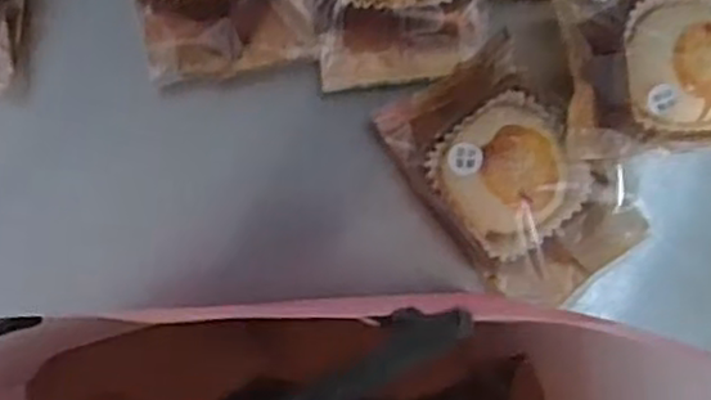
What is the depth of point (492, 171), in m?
0.397
